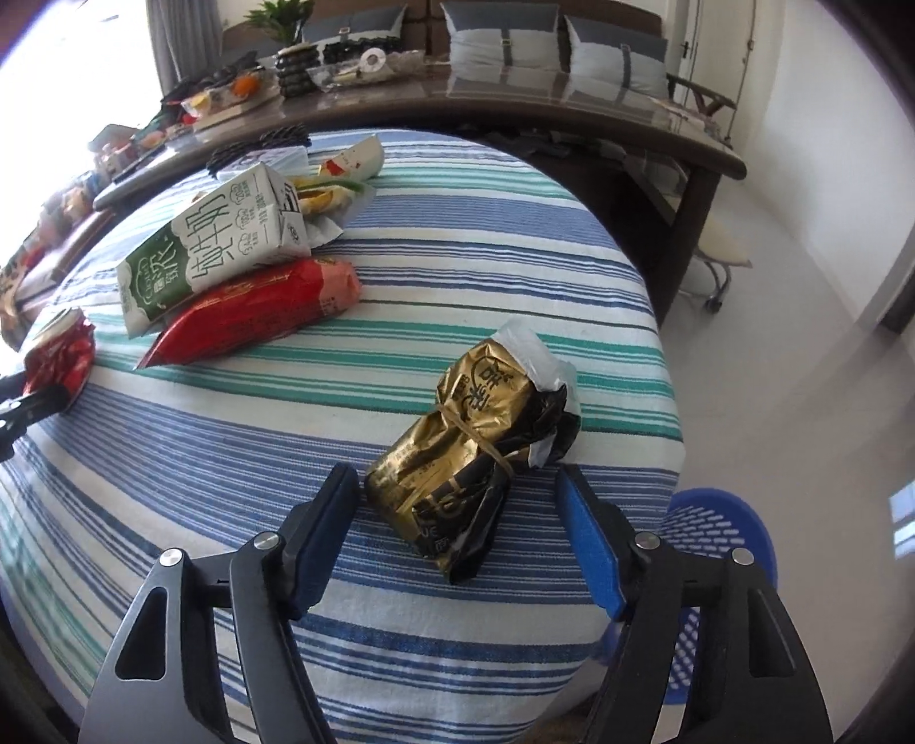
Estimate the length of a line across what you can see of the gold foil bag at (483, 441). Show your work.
True span ≈ 7.4 cm
Edges: (406, 541), (553, 354)
Apparent span = √((553 − 406)² + (541 − 354)²) = 238 px
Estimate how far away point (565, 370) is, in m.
0.111
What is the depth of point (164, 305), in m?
0.131
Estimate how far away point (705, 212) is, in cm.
46.0
